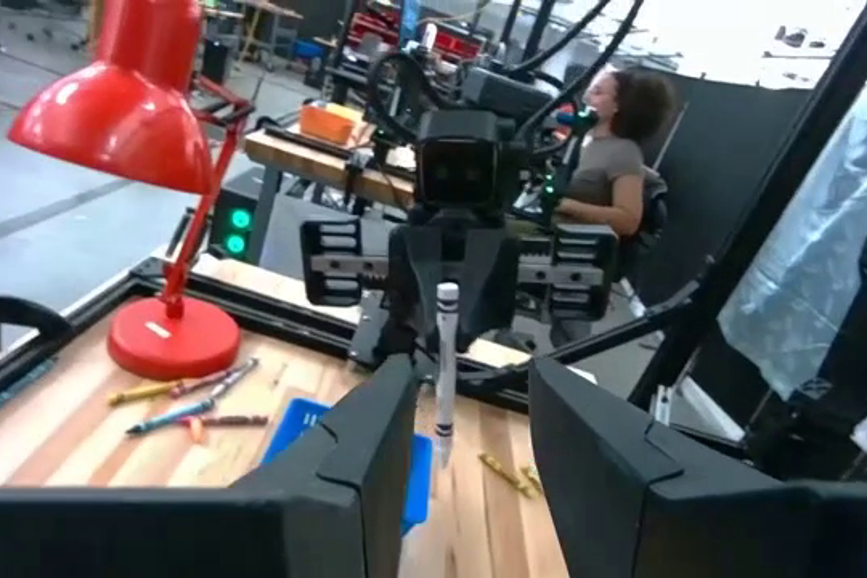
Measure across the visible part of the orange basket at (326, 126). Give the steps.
Real size ≈ 20.6 cm
Opposite edges: (300, 117), (351, 132)
Apparent size = √((351 - 300)² + (132 - 117)²) = 53 px
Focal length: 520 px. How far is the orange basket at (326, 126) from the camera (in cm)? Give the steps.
Distance from the camera = focal length · real size / apparent size = 520 · 20.6 / 53 = 202.1 cm
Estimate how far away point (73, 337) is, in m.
0.589
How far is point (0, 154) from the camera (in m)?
3.033
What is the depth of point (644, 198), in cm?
209.6
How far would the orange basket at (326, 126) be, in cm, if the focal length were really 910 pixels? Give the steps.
Distance from the camera = focal length · real size / apparent size = 910 · 20.6 / 53 = 353.7 cm
